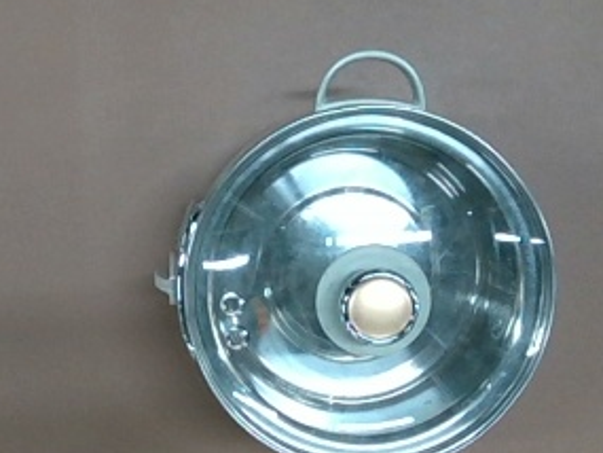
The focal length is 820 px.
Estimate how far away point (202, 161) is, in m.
0.658
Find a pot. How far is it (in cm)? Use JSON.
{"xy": [360, 286], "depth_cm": 49.2}
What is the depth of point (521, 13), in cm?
64.0
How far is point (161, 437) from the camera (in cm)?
68.6
